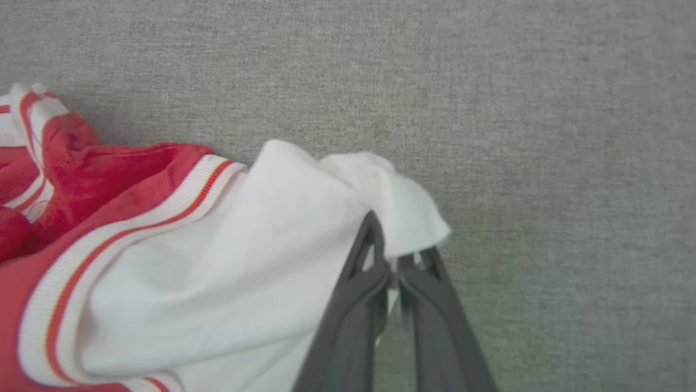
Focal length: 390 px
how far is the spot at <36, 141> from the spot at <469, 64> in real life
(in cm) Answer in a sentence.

Between the spot at <469, 64> and the spot at <36, 141>, the distance is 16.3 centimeters.

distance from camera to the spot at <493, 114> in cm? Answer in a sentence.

The z-distance from the camera to the spot at <493, 114> is 13.8 centimeters.

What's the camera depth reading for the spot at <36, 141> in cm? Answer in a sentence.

The camera sees the spot at <36, 141> at a depth of 15.0 centimeters.

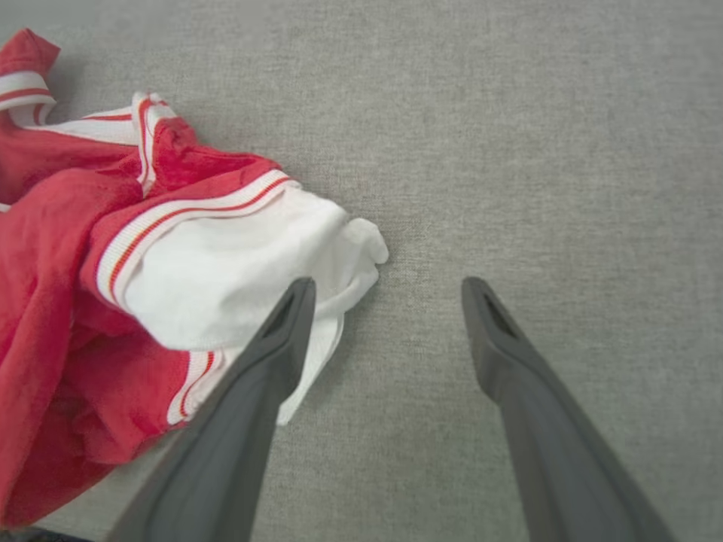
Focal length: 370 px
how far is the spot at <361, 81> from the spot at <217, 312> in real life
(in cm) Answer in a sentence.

Between the spot at <217, 312> and the spot at <361, 81>, the distance is 13.8 centimeters.

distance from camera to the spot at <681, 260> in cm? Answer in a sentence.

The z-distance from the camera to the spot at <681, 260> is 14.0 centimeters.

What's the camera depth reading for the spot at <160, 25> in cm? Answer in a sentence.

The camera sees the spot at <160, 25> at a depth of 22.6 centimeters.

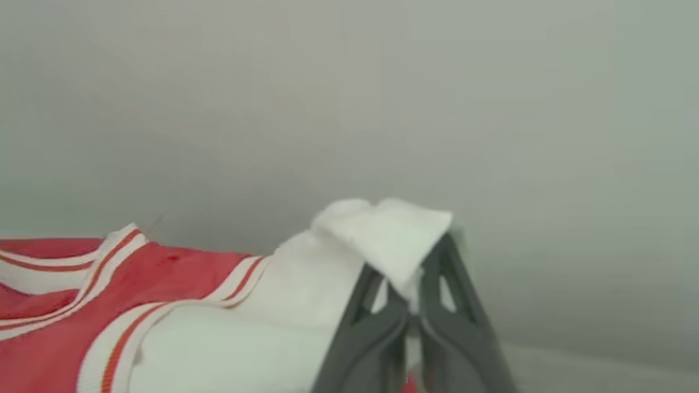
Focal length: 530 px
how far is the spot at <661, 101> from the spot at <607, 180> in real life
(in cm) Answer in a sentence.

Between the spot at <607, 180> and the spot at <661, 101>, the distance is 6.4 centimeters.

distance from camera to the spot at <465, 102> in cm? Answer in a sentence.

The z-distance from the camera to the spot at <465, 102> is 31.8 centimeters.

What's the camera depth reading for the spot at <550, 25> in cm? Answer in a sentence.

The camera sees the spot at <550, 25> at a depth of 27.5 centimeters.

